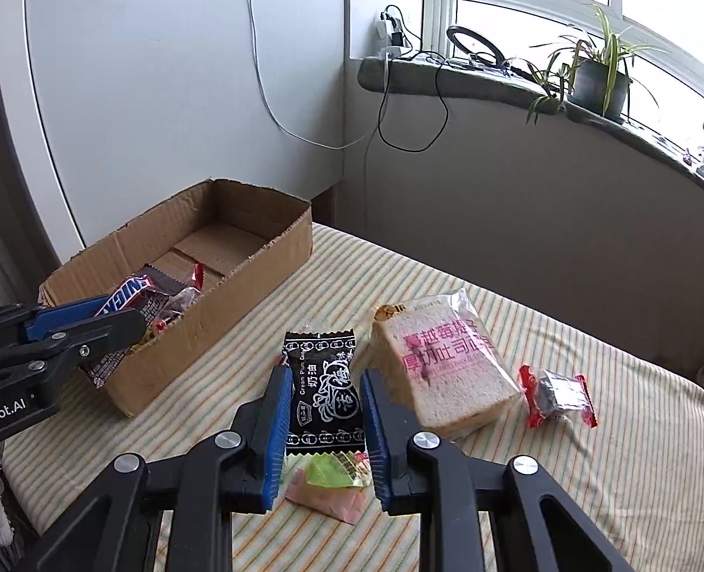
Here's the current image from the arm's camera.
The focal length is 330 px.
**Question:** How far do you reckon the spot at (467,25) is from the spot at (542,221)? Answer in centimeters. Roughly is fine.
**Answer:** Best guess: 98 centimeters.

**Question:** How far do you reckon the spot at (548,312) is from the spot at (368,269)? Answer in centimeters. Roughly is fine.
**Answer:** Best guess: 56 centimeters.

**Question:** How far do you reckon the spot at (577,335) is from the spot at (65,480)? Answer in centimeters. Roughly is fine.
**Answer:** Best guess: 48 centimeters.

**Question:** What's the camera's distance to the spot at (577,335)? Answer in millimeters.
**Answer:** The camera is 291 millimeters from the spot at (577,335).

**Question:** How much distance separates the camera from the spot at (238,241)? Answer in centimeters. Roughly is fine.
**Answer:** Maybe 37 centimeters.

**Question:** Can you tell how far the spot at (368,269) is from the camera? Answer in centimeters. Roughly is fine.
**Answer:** Estimated at 35 centimeters.

